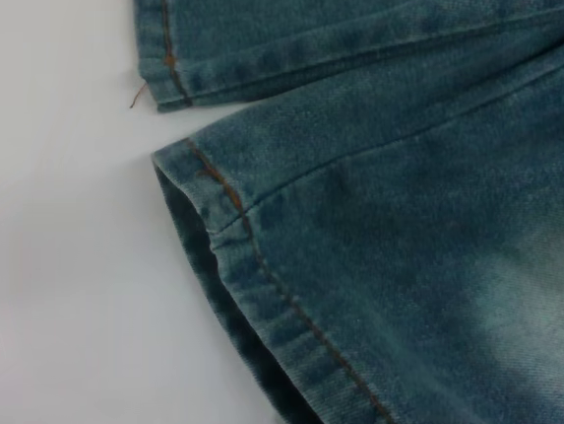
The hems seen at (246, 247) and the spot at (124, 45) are 10.8 cm apart.
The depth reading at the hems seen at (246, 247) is 23.9 cm.
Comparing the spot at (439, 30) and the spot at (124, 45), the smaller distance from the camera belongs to the spot at (439, 30).
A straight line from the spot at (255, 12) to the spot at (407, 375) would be 16.1 cm long.
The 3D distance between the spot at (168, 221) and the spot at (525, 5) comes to 15.9 cm.
